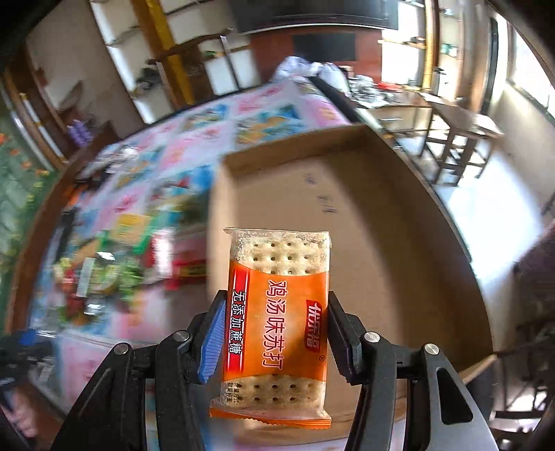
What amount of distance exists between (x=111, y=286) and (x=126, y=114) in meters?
1.767

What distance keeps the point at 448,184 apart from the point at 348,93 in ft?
3.072

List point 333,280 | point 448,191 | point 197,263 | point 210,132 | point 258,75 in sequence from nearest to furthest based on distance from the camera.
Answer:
1. point 333,280
2. point 197,263
3. point 210,132
4. point 448,191
5. point 258,75

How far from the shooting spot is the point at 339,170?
0.802ft

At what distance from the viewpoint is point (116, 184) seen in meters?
0.370

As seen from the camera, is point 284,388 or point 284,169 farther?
point 284,169

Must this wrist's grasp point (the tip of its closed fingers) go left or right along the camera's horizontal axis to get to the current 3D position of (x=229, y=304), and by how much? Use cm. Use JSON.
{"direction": "left", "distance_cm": 2.4}

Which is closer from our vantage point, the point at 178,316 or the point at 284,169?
the point at 178,316

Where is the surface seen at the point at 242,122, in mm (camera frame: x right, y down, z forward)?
(-62, -233, 378)

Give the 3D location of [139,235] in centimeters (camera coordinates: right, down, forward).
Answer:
(-17.1, -0.5, 23.5)

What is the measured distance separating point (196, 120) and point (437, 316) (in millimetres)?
579

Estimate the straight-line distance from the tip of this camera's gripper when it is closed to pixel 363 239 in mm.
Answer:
112

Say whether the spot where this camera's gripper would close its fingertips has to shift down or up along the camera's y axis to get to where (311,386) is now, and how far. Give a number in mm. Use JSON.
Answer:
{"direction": "down", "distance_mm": 37}

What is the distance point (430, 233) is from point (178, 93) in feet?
5.294

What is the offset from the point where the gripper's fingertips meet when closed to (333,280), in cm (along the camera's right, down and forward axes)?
(5.1, -0.1, 4.8)

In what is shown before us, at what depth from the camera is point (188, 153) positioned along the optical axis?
0.352 meters

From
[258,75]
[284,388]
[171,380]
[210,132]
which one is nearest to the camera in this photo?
[171,380]

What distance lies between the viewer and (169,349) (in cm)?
6.5

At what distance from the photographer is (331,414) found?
0.394ft

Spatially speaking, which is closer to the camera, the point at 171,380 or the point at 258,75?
the point at 171,380

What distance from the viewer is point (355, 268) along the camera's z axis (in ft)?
0.586

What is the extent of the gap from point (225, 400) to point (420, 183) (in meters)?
0.225

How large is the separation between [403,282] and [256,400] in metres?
0.152

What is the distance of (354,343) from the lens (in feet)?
0.233

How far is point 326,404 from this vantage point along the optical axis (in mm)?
125

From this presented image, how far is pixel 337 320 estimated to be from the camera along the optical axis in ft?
0.291

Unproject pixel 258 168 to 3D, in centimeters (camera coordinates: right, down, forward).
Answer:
(-2.0, -9.2, 26.7)
